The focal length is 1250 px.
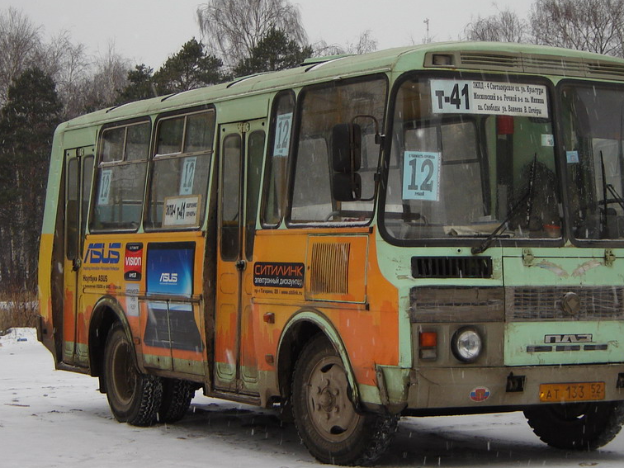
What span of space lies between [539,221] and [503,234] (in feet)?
1.12

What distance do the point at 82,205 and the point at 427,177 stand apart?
253 inches

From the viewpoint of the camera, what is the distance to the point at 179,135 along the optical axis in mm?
12085

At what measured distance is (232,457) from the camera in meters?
10.2

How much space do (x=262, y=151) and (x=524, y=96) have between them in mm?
2465

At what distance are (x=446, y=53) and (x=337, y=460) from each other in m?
3.10

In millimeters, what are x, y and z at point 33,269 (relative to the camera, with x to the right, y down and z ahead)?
(-11716, 1492, 53037)

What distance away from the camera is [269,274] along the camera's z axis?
10160 millimetres

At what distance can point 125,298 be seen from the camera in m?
12.8

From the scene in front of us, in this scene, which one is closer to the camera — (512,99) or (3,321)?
(512,99)

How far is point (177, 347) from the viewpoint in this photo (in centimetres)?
1172

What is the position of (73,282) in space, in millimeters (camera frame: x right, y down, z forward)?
(-2663, 543, 14041)

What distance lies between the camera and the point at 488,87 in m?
8.89

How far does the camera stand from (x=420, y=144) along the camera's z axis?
8695 mm

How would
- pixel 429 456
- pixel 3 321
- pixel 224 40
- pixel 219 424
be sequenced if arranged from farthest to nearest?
1. pixel 224 40
2. pixel 3 321
3. pixel 219 424
4. pixel 429 456

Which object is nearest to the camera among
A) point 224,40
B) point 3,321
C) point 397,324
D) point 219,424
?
point 397,324

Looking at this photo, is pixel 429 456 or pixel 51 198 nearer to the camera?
pixel 429 456

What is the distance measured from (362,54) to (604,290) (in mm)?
2590

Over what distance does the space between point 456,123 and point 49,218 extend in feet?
24.0

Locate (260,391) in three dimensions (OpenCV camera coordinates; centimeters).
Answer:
(-42, 129, 1029)

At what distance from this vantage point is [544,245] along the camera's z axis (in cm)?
887

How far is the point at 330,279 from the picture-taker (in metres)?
9.24

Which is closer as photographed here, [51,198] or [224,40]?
[51,198]
